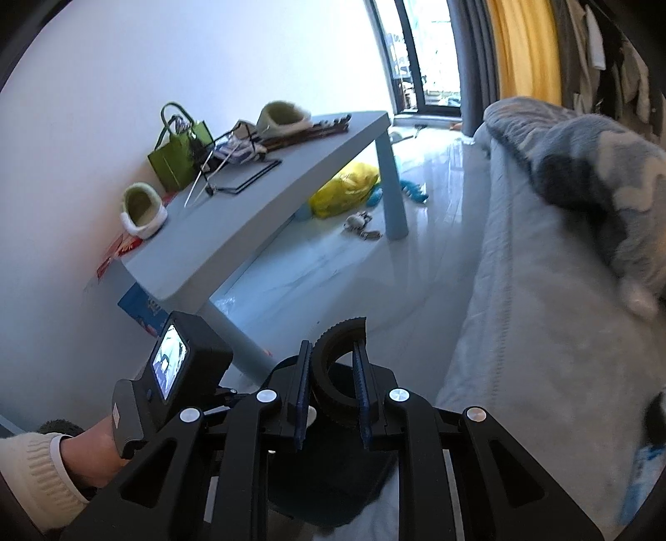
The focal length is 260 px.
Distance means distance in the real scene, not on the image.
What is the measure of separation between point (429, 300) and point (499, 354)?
0.554 m

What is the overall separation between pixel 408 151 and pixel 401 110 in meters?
0.839

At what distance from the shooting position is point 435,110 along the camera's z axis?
168.9cm

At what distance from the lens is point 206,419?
0.065 m

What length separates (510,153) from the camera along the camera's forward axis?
35.6 centimetres

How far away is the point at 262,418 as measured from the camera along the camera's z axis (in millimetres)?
68

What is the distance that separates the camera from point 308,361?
102mm

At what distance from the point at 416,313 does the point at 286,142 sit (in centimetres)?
56.6

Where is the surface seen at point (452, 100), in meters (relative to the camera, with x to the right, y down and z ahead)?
(1.010, -1.515, 1.567)

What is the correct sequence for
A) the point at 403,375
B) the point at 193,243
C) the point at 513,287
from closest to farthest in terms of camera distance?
1. the point at 513,287
2. the point at 193,243
3. the point at 403,375

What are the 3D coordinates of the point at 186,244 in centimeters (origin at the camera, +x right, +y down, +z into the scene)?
(-23.2, -5.9, 35.8)

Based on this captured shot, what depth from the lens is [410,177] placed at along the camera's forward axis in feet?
3.856

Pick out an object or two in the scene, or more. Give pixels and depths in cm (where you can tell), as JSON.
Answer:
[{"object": "patterned blanket", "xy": [583, 154]}, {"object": "pale blue table", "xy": [291, 174], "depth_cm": 41.5}, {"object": "green bag", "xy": [178, 154], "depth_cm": 54.3}]

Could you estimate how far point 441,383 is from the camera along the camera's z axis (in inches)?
21.06

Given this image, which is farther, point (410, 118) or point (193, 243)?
point (410, 118)

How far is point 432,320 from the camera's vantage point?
2.159ft

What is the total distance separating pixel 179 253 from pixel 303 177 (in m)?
0.237

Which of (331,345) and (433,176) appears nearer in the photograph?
(331,345)
